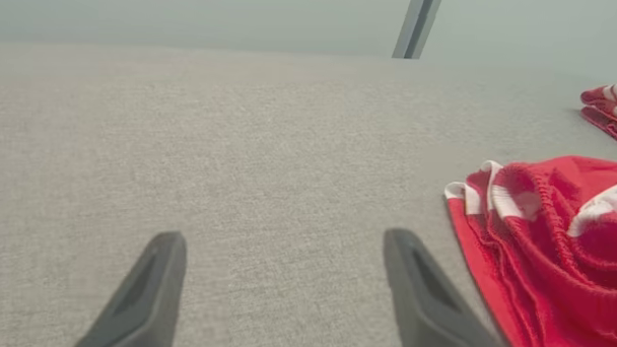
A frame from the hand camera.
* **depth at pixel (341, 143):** 13 inches.
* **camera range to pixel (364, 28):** 33 inches.
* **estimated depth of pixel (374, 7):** 32 inches.
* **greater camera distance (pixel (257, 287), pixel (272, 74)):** Pixel (272, 74).
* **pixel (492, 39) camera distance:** 38 inches.
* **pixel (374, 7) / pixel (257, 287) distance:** 27 inches.
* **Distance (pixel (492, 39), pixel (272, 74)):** 27 inches.
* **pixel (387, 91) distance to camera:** 17 inches.
